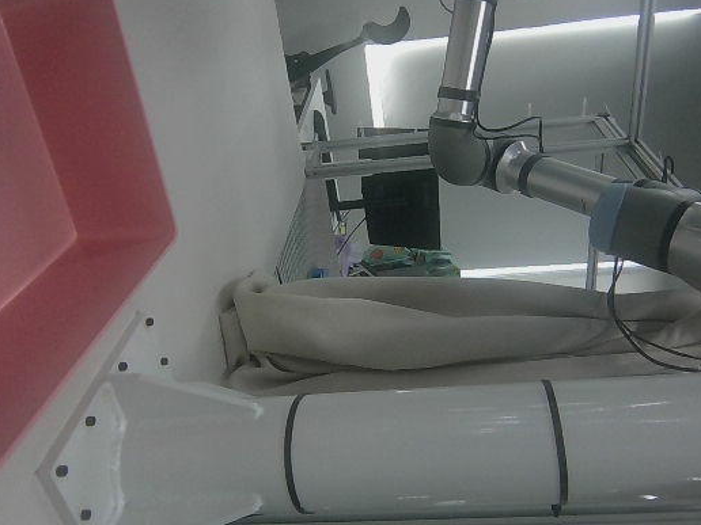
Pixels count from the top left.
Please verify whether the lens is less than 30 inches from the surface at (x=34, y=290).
yes
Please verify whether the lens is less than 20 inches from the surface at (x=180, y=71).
no
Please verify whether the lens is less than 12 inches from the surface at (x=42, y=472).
no
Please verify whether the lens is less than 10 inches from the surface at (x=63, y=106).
no
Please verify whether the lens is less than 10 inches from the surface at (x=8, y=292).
no
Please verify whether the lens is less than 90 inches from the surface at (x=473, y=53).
yes
